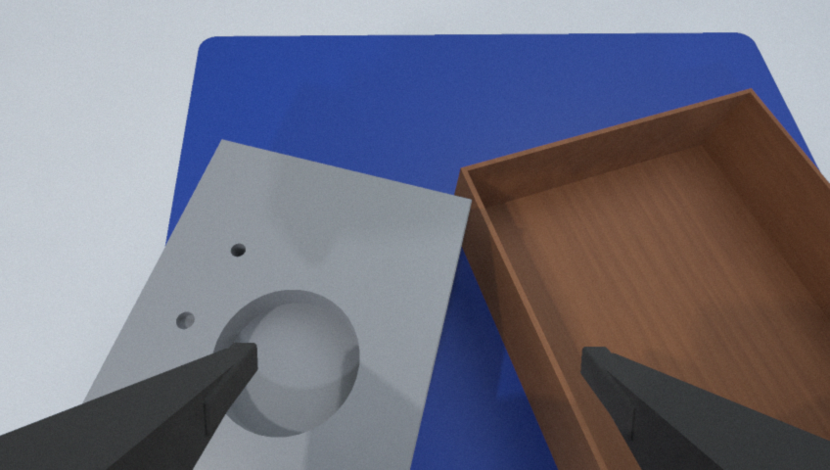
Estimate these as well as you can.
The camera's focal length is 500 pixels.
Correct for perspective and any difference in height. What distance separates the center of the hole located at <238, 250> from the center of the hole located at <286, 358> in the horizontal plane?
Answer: approx. 44 mm
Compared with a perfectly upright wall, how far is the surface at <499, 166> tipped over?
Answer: approx. 1 deg
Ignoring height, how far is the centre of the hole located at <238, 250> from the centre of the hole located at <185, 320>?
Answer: approx. 30 mm
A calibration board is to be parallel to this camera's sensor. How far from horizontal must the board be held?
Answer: approx. 26 deg
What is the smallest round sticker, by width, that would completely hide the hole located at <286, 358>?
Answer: approx. 48 mm
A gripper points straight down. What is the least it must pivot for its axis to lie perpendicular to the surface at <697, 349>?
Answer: approx. 0 deg
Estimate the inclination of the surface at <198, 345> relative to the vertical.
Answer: approx. 90 deg
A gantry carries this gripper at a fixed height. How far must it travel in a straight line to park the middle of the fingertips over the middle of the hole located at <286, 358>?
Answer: approx. 42 mm
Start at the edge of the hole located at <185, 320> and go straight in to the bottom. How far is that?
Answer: approx. 4 mm
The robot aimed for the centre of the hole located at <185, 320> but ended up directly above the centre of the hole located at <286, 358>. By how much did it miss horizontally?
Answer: approx. 37 mm
